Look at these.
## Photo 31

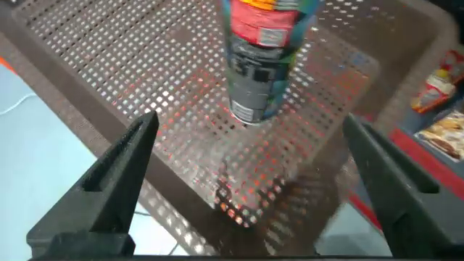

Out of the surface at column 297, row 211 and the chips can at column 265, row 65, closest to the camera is the chips can at column 265, row 65.
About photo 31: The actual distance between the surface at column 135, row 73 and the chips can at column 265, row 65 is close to 0.20 m.
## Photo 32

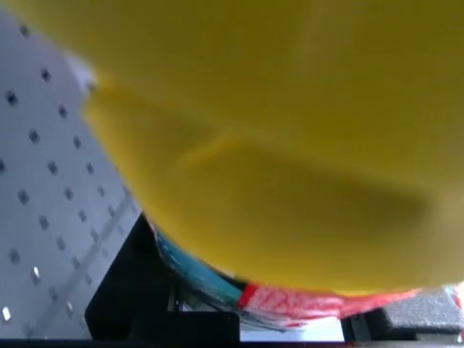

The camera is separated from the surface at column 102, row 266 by 0.27 m.
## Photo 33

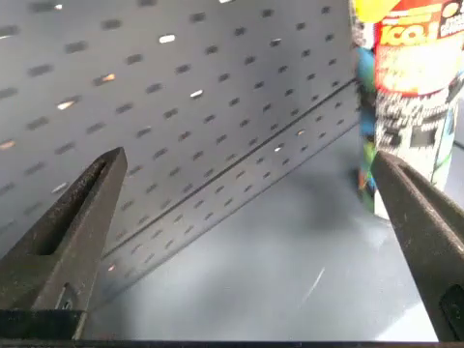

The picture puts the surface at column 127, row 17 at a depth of 0.20 m.
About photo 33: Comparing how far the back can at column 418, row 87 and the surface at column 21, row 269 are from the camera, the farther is the back can at column 418, row 87.
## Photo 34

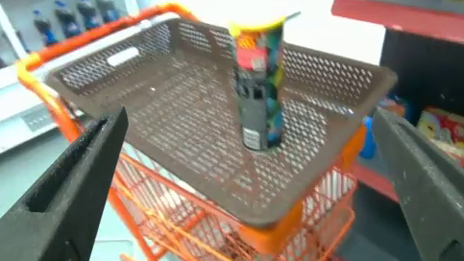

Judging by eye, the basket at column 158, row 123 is 0.53 m from the camera.
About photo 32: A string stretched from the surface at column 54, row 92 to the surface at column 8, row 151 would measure 0.05 m.
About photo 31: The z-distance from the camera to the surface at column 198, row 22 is 0.33 m.
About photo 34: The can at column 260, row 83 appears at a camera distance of 0.39 m.
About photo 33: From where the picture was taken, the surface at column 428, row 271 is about 0.09 m away.
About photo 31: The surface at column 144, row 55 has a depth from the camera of 0.32 m.
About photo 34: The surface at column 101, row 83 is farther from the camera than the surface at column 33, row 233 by 0.57 m.
